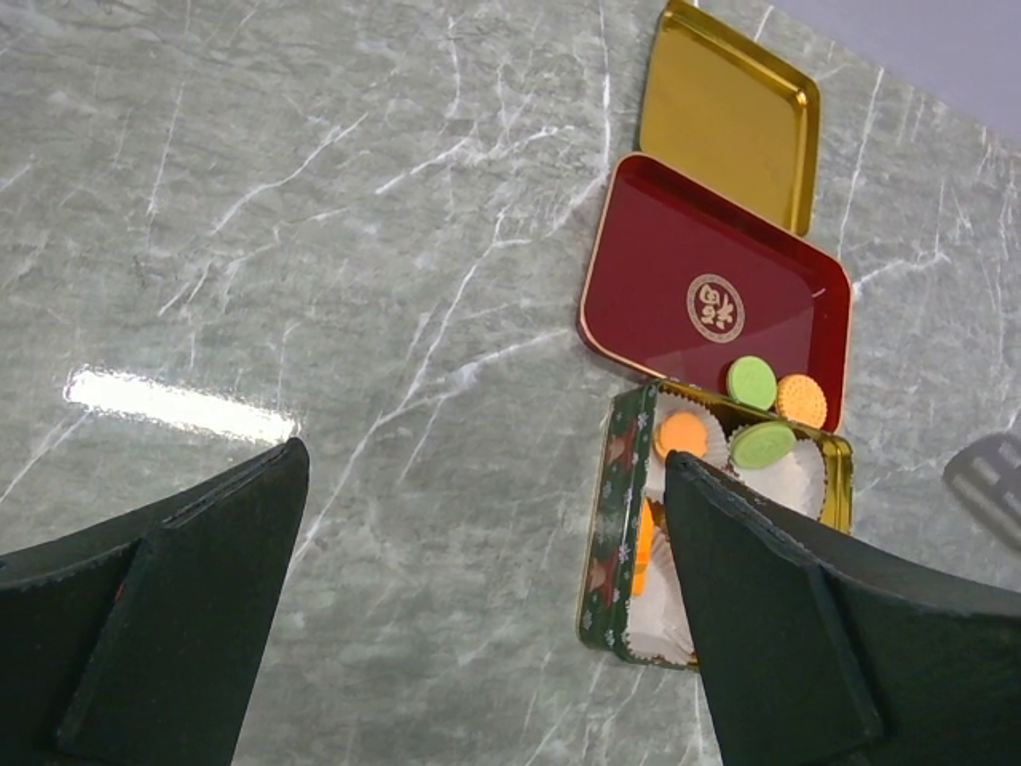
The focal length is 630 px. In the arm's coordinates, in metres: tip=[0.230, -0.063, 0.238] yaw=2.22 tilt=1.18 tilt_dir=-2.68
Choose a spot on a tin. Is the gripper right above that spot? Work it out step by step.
Tin: at (614, 527)
Spot straight below the gripper: (338, 511)
Error right in the picture ≈ 0.161 m
Error up in the picture ≈ -0.006 m
Picture right, in the arm's axes = (cos(yaw), sin(yaw)) = (cos(2.22), sin(2.22)) = (-0.605, 0.797)
Picture up, in the arm's axes = (-sin(yaw), cos(yaw)) = (-0.797, -0.605)
Move = error right × picture right + error up × picture up = 0.161 × (-0.605, 0.797) + (-0.006) × (-0.797, -0.605) = (-0.093, 0.132) m
Target = tip + move = (0.230, -0.063) + (-0.093, 0.132) = (0.137, 0.069) m
Length of the move = √((-0.093)² + 0.132²) = 0.161 m
Lined up (within 0.02 m)? 0.161 ≥ 0.02, so no
